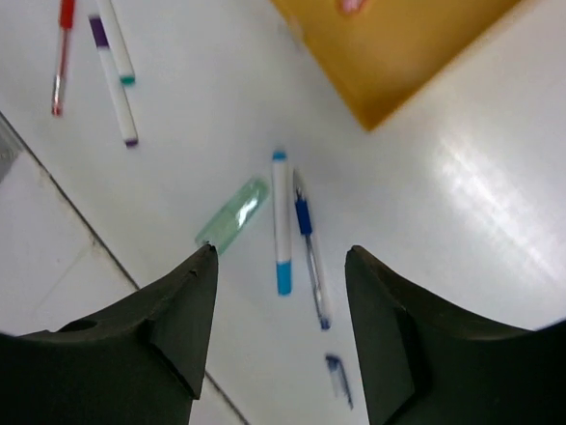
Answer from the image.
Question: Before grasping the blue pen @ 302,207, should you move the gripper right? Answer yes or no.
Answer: yes

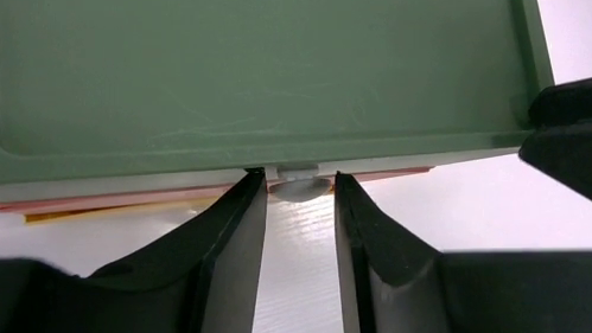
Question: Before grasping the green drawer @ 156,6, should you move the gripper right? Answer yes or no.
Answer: no

